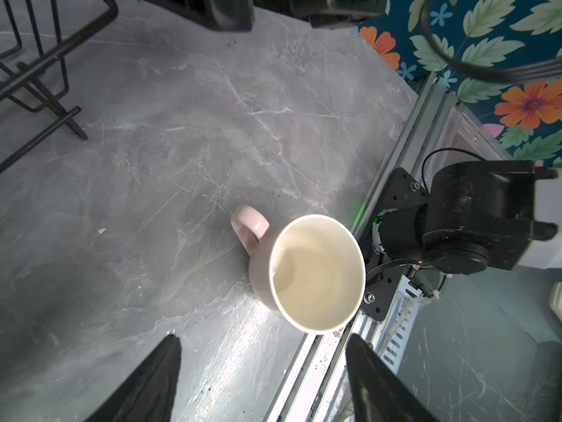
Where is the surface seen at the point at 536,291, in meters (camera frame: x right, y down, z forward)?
(0.440, 0.130, 0.434)

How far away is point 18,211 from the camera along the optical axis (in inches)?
7.42

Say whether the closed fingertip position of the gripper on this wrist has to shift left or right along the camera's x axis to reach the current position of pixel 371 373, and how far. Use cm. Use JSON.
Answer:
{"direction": "right", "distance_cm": 3.4}

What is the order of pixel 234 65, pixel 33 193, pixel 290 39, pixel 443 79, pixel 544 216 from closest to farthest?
pixel 544 216
pixel 33 193
pixel 234 65
pixel 290 39
pixel 443 79

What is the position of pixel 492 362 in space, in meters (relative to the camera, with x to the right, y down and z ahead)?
(0.308, 0.207, 0.362)

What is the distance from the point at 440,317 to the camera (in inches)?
13.50

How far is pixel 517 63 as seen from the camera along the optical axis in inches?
15.22

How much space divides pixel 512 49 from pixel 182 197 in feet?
1.696

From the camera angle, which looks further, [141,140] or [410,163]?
[410,163]

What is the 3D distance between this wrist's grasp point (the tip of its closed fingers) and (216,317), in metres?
0.160

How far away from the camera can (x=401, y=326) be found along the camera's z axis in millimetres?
313

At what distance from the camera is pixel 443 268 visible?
0.233 m

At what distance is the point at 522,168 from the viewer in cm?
19.0

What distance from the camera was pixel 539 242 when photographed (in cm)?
16.8

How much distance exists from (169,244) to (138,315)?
66mm

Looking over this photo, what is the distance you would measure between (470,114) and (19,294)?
0.680 m

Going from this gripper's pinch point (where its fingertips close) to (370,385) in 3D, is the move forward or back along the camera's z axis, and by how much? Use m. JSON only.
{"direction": "back", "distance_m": 0.021}

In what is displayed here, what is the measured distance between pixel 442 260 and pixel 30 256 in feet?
1.166

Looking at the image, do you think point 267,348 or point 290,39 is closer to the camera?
point 267,348

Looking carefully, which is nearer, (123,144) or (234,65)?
(123,144)

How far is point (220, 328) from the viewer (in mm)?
234

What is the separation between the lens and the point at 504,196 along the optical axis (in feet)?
0.617

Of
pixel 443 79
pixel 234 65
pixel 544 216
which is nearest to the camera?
pixel 544 216

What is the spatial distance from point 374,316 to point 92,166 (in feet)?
1.124

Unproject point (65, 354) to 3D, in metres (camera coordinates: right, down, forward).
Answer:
(-0.179, 0.112, 0.184)

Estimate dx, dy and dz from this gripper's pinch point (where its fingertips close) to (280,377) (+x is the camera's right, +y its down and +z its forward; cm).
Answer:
(0.5, 11.4, 15.3)

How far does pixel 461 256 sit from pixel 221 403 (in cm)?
24.6
